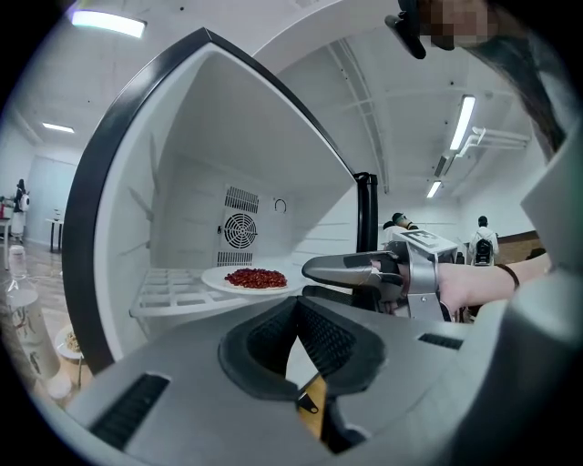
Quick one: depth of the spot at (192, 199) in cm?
22.6
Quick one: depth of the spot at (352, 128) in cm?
195.8
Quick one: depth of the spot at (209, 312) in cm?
10.1
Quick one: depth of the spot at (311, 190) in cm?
36.7
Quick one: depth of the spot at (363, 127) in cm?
188.6
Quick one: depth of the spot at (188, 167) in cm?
21.4
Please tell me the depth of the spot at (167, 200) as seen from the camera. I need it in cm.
19.1
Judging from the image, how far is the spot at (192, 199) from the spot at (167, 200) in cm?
4.7
